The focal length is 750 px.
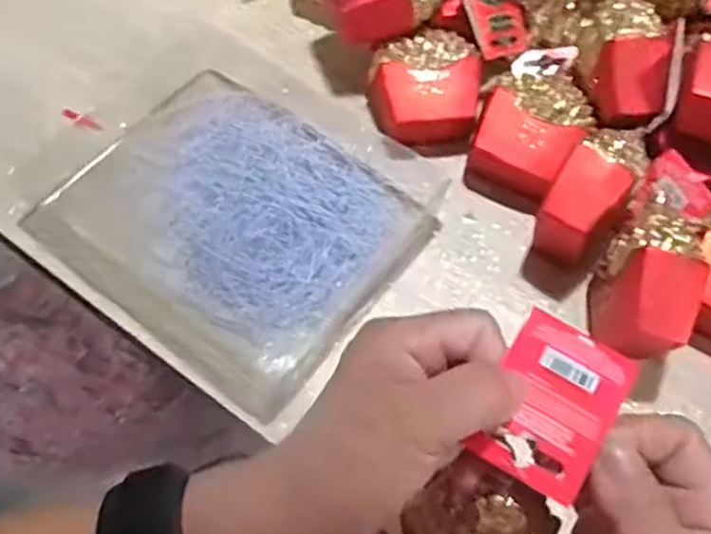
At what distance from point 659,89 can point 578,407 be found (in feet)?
0.91

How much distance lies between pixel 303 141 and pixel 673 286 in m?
0.25

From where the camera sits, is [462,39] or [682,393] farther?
[462,39]

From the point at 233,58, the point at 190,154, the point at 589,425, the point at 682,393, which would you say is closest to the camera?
the point at 589,425

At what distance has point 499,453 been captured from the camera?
27.8 centimetres

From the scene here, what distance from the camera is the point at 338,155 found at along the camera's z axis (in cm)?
50.1

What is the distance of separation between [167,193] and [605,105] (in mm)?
286

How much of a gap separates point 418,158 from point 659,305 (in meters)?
0.19

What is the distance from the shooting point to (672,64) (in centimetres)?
47.2

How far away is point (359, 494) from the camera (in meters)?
0.26

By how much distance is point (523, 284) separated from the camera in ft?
1.57

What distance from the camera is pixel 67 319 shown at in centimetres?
88.9

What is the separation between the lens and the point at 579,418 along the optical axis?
0.28 m

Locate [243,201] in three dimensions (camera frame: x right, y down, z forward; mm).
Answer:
(-71, -41, 474)

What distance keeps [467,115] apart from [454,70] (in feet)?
0.10

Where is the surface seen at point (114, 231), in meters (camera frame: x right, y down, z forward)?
(-0.155, -0.023, 0.486)

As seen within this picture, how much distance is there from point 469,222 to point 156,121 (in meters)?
0.23

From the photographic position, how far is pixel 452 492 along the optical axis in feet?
1.05

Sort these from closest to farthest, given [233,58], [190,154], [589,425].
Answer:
[589,425] → [190,154] → [233,58]

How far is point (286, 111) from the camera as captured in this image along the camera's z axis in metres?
0.51

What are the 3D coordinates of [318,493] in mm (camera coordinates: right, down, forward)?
(-13, 79, 262)

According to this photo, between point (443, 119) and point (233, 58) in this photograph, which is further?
point (233, 58)

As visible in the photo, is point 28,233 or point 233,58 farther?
point 233,58
